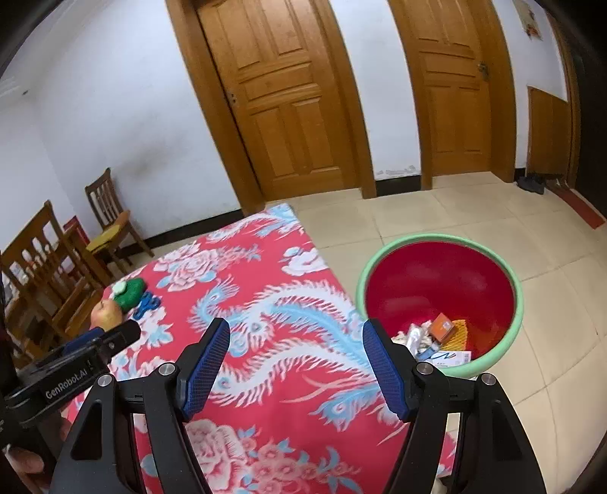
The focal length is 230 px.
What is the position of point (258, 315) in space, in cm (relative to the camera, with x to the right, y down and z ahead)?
(-5.2, 7.2, 29.7)

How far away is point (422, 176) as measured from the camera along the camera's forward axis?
4.639ft

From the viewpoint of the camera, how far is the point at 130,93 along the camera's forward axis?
1.045 metres

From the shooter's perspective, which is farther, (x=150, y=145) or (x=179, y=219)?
(x=179, y=219)

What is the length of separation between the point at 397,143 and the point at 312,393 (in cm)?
154.2

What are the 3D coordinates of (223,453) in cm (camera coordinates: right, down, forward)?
(-7.3, 19.0, 16.3)

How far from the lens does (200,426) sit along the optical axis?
7.50 inches

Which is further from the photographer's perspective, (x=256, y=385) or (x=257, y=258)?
(x=257, y=258)

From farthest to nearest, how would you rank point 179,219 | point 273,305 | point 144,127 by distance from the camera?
1. point 179,219
2. point 144,127
3. point 273,305

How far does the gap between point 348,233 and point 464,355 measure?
1030mm

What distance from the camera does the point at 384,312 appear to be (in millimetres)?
403

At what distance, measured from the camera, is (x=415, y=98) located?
3.532 ft

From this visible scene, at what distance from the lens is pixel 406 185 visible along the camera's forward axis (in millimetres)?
1473

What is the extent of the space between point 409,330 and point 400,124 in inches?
52.56

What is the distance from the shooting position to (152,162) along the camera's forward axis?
1438mm

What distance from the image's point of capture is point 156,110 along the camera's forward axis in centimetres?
117.2

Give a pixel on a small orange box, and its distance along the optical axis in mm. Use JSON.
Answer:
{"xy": [442, 327], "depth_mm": 393}

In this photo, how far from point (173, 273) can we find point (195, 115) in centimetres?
132.8
